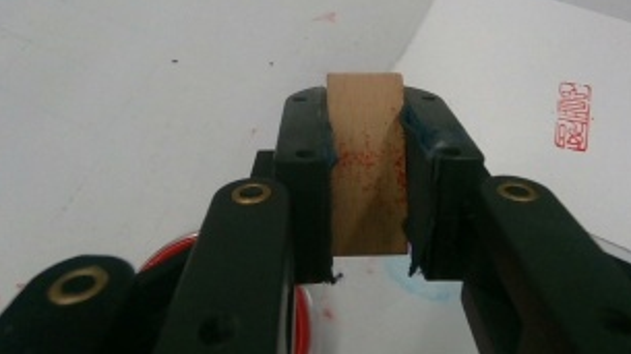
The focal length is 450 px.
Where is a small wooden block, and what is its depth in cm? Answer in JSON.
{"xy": [365, 96], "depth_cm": 10.3}
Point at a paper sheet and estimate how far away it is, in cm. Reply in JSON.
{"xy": [613, 110], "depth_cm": 19.4}
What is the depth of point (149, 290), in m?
0.068
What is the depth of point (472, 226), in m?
0.082
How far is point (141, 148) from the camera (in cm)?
21.3
